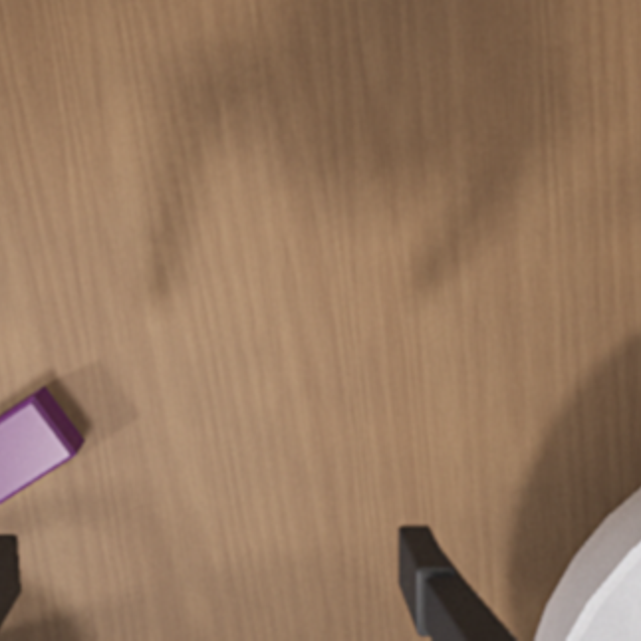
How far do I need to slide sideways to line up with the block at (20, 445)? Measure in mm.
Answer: left by 62
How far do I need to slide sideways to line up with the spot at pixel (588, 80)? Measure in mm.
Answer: right by 110
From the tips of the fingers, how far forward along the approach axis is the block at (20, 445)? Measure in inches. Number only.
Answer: 3.0
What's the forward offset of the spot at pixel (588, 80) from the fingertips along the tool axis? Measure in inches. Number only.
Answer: 3.3
